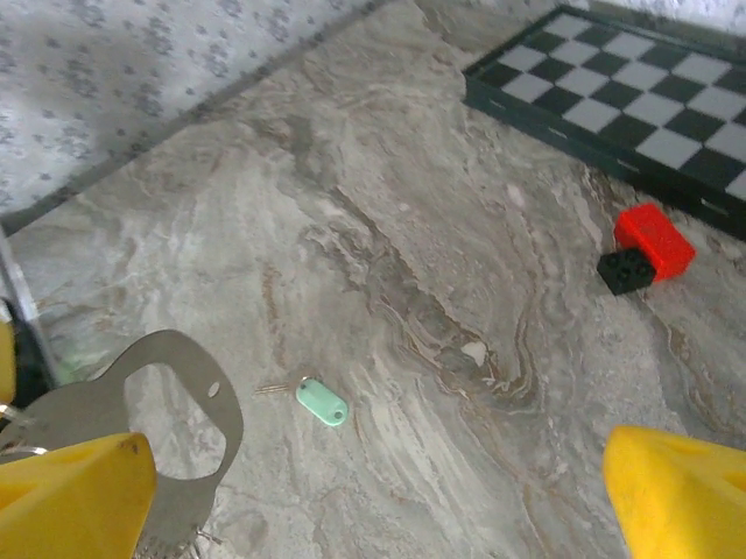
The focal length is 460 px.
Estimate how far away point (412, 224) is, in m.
0.46
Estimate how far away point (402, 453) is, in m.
0.34
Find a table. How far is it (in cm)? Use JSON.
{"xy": [385, 175], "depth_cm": 51.1}
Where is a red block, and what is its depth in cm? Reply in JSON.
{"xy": [653, 239], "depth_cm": 36.7}
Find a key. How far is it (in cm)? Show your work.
Pixel: (321, 402)
Edges: (301, 404), (312, 377)
Size in the image = sqrt((312 - 301)^2 + (404 - 377)^2) = 29 px
Actual size: about 2.3 cm
Distance = focal length * actual size / size in the image = 460 * 2.3 / 29 = 36.5 cm
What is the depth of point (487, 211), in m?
0.45
